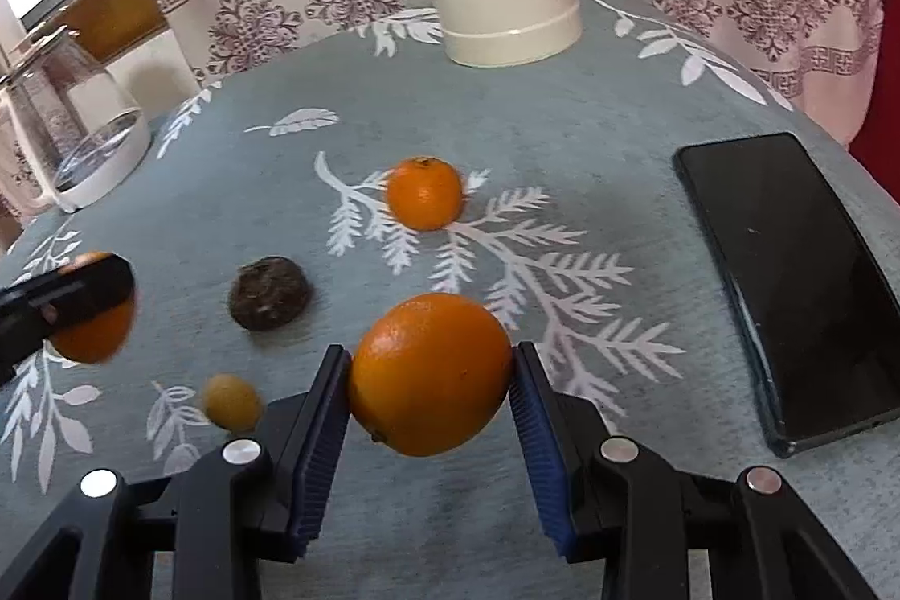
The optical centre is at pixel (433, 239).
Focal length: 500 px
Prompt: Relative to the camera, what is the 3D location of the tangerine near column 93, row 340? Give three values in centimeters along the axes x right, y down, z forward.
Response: (-12.4, 4.0, 14.8)

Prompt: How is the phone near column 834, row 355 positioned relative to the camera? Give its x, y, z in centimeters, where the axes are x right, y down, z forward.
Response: (14.7, 4.5, 13.1)

